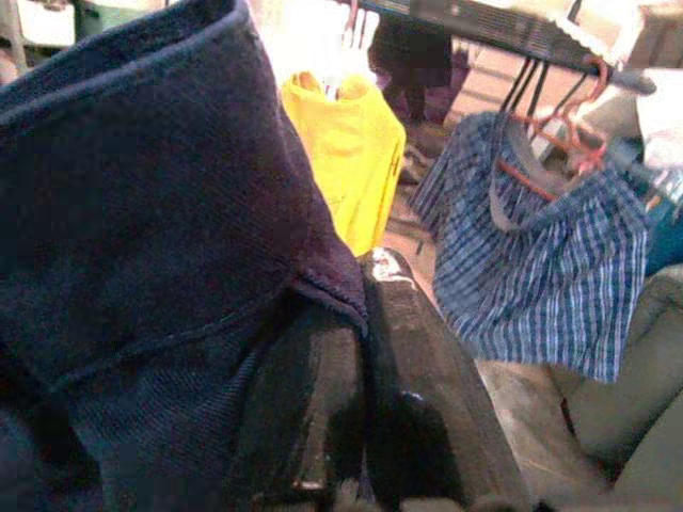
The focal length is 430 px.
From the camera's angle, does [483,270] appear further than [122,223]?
Yes

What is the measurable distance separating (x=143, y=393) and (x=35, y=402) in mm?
24

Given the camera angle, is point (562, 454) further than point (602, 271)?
Yes

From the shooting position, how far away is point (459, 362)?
0.06 m

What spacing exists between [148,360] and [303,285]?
2.9 cm

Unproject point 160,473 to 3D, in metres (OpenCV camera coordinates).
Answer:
(-0.031, 0.037, 0.073)

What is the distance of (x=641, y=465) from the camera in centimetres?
84.0

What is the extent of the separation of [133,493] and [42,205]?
5.1 cm

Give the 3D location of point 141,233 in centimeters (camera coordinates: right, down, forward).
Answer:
(-2.9, -0.3, 6.2)

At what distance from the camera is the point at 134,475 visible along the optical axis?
7.3 cm

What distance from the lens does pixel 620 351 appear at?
0.57 metres

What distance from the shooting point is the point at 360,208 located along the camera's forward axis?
2.088ft

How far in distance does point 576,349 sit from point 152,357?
67.5cm

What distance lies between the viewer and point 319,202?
76mm

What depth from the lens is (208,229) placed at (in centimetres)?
6.3

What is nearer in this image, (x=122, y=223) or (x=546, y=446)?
(x=122, y=223)

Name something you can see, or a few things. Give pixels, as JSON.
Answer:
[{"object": "rack bar", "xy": [503, 27]}]

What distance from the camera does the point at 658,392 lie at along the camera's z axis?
850mm
